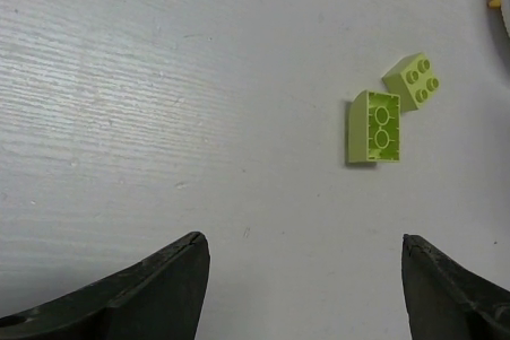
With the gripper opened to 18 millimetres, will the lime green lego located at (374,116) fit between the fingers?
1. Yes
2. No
2
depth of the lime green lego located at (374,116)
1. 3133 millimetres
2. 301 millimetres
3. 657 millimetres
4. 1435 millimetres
2
